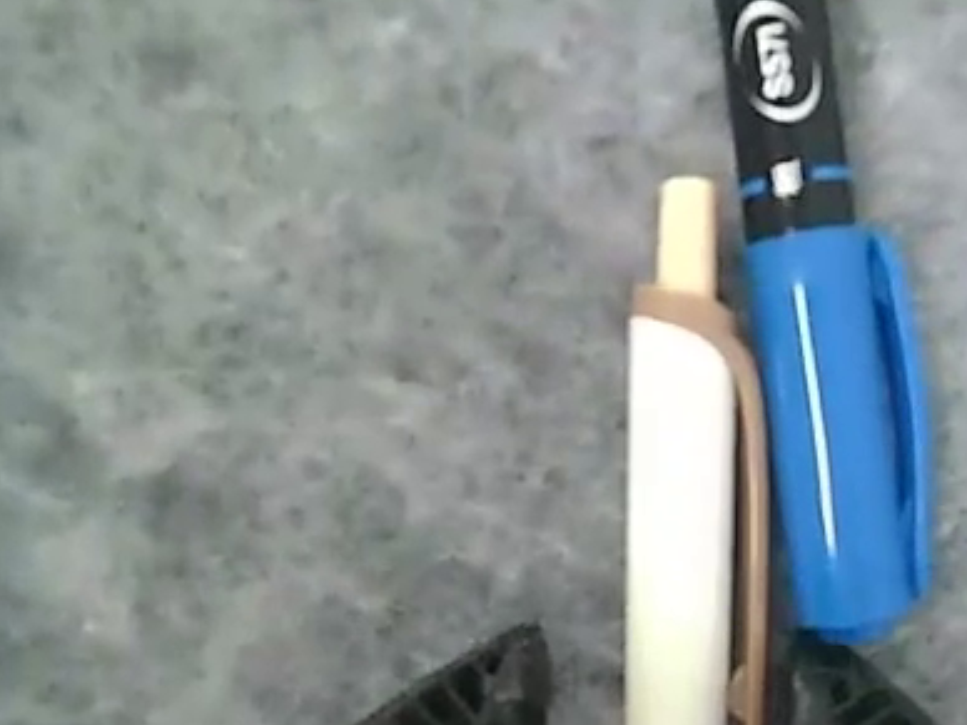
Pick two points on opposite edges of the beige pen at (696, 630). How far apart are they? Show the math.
Physical size ≈ 1.8 cm
Endpoints: (623, 629), (765, 631)
Apparent size = √((765 − 623)² + (631 − 629)²) = 142 px
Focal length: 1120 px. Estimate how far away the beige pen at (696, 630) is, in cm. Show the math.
Depth = focal length × physical size ÷ apparent size = 1120 × 1.8 ÷ 142 = 14.2 cm
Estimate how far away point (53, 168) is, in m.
0.147
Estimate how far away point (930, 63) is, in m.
0.140
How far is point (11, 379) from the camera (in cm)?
15.0
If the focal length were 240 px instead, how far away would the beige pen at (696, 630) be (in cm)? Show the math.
Depth = focal length × physical size ÷ apparent size = 240 × 1.8 ÷ 142 = 3.0 cm
